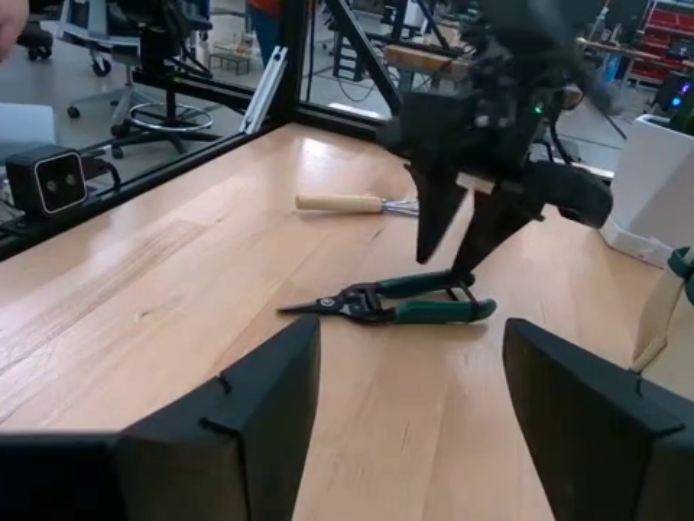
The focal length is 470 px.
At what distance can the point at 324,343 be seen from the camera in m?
0.321

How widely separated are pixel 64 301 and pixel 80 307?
0.012 meters

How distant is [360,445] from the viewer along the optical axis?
0.256 m

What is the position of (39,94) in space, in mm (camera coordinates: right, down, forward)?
(-2085, -1127, 3283)

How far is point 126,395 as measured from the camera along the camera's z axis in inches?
10.37

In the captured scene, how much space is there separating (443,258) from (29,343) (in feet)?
1.062

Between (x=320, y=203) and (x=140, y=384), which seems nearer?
(x=140, y=384)

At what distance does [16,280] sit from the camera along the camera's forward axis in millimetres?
335

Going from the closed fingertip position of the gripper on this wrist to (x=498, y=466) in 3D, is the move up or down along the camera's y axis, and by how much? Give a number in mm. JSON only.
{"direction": "down", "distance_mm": 96}

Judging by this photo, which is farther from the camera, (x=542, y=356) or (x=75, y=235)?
(x=75, y=235)

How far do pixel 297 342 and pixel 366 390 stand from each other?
21.2cm

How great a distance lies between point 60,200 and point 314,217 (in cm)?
21.8

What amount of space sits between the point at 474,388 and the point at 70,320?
0.264m

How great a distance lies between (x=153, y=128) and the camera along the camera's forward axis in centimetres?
265.8

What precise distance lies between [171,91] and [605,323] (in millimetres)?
753

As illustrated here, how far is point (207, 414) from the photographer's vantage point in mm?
64

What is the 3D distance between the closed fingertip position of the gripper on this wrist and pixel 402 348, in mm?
226

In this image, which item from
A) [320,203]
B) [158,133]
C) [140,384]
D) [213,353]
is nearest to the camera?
[140,384]

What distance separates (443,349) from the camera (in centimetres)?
33.3

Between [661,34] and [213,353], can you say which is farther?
[661,34]

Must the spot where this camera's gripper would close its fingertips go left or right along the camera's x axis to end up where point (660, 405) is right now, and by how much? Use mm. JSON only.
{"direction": "right", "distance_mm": 27}

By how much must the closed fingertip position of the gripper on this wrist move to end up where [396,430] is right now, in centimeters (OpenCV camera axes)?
(1.2, 7.9, 15.9)

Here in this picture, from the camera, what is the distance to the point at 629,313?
1.338 ft

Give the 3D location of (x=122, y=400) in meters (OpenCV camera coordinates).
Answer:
(-0.122, 0.076, 0.261)

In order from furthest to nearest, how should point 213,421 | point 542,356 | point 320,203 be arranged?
point 320,203 > point 542,356 > point 213,421

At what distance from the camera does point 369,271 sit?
0.409 m

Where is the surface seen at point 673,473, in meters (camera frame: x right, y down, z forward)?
(0.038, 0.025, 0.053)
